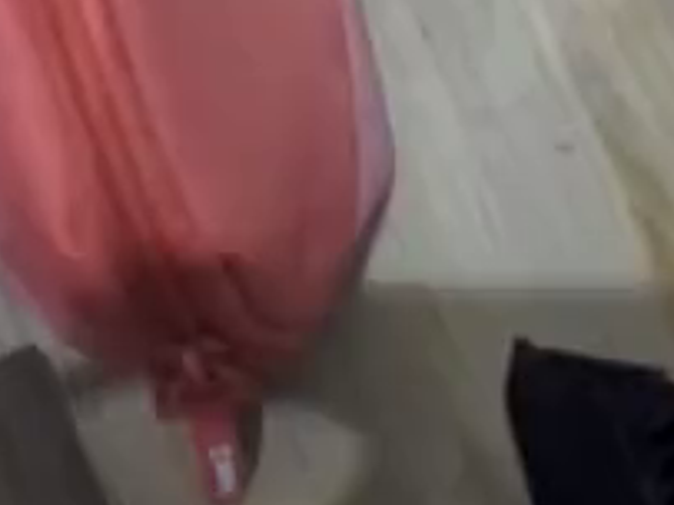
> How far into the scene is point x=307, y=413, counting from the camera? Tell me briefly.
9.5 inches, roughly.
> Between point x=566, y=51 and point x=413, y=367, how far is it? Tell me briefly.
approx 2.7 inches
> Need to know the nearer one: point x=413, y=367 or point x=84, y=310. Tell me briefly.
Should be point x=84, y=310.
